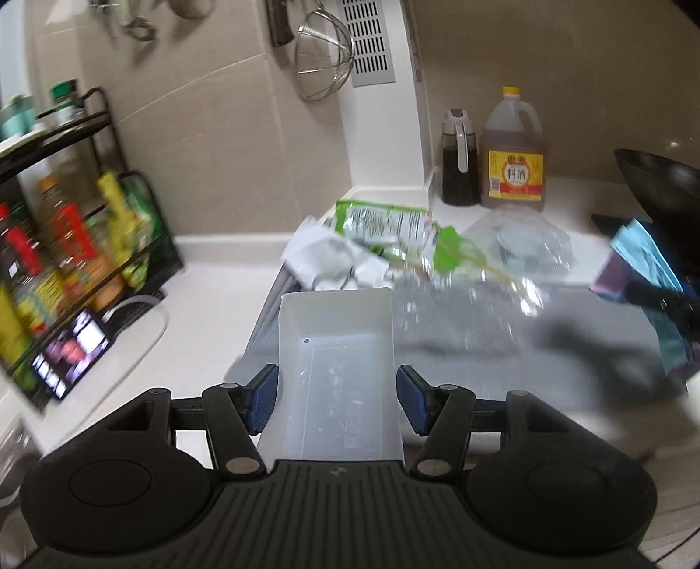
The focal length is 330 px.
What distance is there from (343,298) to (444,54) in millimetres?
657

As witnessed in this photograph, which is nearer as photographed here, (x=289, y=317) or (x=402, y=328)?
(x=289, y=317)

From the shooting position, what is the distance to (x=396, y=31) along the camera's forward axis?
1.412ft

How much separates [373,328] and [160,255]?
0.535 m

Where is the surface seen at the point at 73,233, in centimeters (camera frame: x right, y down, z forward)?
(-42.7, -9.5, 38.5)

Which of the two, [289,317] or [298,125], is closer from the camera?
[289,317]

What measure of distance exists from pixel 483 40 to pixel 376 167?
38.2cm

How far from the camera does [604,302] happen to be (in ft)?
1.000

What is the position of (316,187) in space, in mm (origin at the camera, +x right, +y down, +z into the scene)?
(-41, -172, 511)

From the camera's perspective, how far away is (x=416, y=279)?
1.374 feet

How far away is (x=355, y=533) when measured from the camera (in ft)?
0.139

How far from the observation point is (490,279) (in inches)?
15.63

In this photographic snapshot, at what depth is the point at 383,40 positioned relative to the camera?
447 mm

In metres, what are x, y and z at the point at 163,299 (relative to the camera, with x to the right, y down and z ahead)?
(-0.315, 0.010, 0.518)

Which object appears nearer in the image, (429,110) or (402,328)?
(402,328)

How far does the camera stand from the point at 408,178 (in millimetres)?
600

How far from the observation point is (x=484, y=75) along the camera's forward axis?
527mm

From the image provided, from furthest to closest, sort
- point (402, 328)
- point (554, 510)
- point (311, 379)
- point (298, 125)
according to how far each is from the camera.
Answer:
1. point (298, 125)
2. point (402, 328)
3. point (311, 379)
4. point (554, 510)

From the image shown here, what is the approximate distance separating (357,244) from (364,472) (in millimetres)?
399

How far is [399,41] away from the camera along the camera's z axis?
44.2 cm

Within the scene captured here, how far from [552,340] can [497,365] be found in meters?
0.079

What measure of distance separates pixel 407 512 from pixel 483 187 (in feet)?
2.180

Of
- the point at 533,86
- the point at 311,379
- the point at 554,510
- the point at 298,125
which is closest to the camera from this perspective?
the point at 554,510
